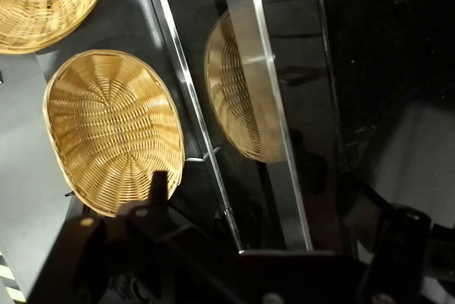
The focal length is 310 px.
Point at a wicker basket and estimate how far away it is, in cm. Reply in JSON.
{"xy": [111, 116], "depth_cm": 44.0}
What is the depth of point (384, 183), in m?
0.180
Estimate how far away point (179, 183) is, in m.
0.442
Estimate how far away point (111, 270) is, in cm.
11.3
